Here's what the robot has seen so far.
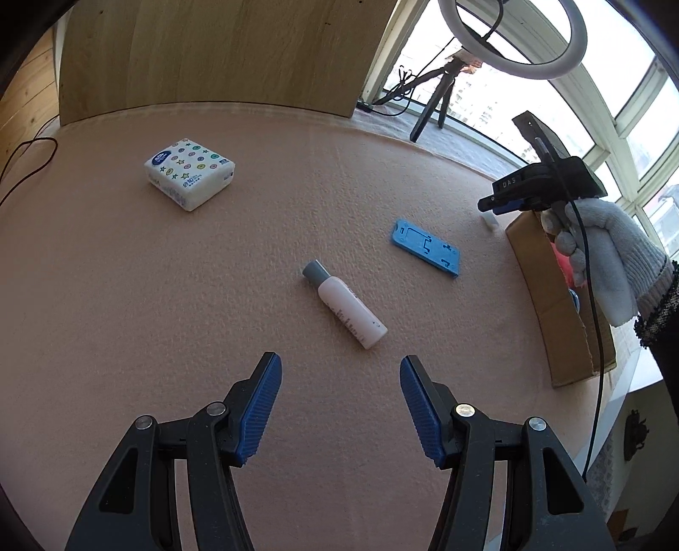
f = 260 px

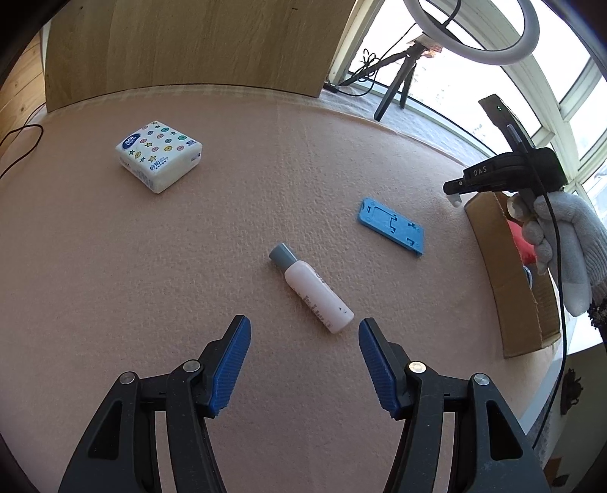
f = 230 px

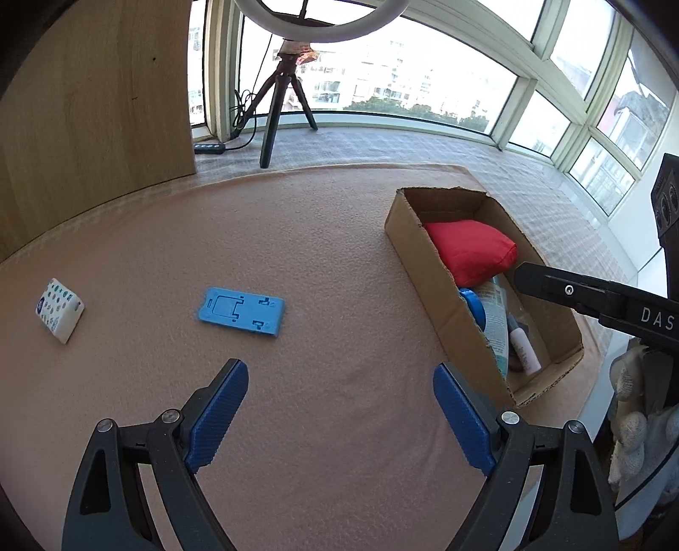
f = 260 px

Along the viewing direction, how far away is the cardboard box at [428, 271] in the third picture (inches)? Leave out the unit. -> 9.5
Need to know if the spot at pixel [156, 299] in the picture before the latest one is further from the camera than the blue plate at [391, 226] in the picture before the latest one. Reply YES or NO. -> NO
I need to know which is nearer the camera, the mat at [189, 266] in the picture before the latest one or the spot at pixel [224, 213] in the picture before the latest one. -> mat at [189, 266] in the picture before the latest one
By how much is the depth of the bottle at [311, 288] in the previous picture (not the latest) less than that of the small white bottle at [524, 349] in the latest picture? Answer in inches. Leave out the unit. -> 2.8
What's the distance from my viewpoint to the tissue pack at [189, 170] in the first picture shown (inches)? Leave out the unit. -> 6.6
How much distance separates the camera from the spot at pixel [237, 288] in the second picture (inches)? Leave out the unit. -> 6.0
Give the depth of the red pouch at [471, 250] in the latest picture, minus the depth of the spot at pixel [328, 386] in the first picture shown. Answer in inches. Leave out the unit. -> 2.9
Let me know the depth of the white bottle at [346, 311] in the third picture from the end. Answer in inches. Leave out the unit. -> 6.7
